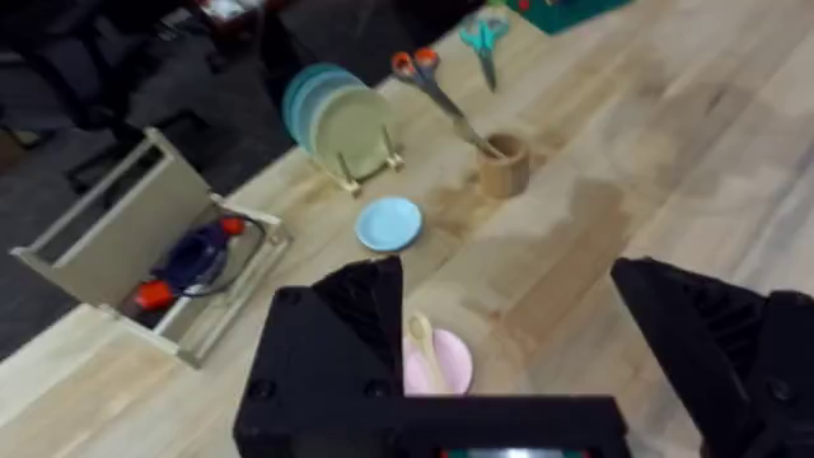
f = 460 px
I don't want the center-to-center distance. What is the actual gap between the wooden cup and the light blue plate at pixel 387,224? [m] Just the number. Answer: 0.077
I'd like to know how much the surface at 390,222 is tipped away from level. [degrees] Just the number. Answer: 4
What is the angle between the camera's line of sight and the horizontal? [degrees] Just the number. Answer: 50
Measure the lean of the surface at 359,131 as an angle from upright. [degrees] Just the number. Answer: 14
